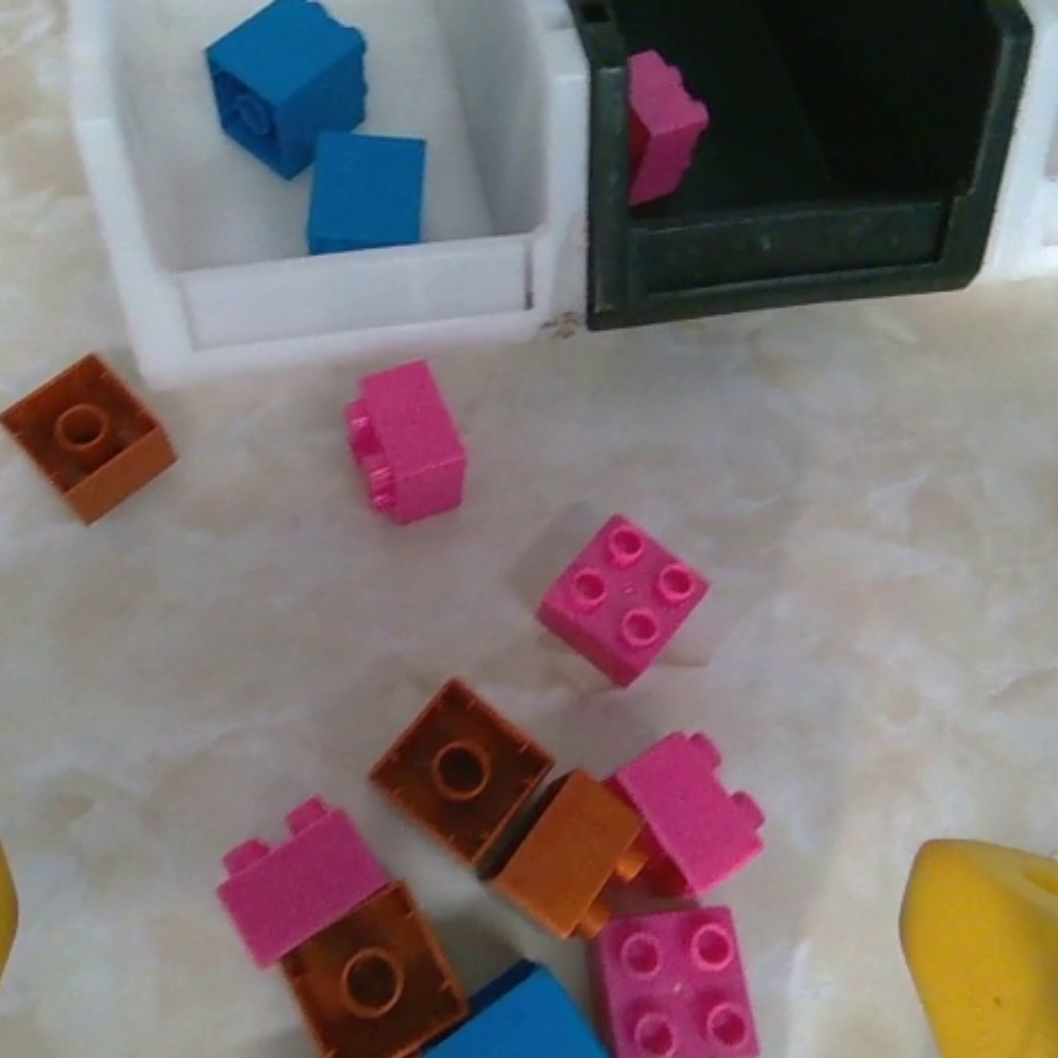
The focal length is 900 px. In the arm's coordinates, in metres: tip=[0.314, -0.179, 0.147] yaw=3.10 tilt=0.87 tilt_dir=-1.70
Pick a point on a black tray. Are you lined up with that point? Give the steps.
Black tray: at (785, 229)
Where the gripper would land if lowered straight down: (402, 913)
Gap right in the image ≈ 0.102 m
Gap up in the image ≈ 0.178 m
Image right, in the arm's axes = (cos(yaw), sin(yaw)) = (cos(3.10), sin(3.10)) = (-0.999, 0.042)
Image up, in the arm's axes = (-sin(yaw), cos(yaw)) = (-0.042, -0.999)
Move = gap right × image right + gap up × image up = 0.102 × (-0.999, 0.042) + 0.178 × (-0.042, -0.999) = (-0.109, -0.174) m
Goal = tip + move = (0.314, -0.179) + (-0.109, -0.174) = (0.205, -0.353) m
Distance to move = √((-0.109)² + (-0.174)²) = 0.205 m
Lined up (within 0.02 m)? 0.205 ≥ 0.02, so no
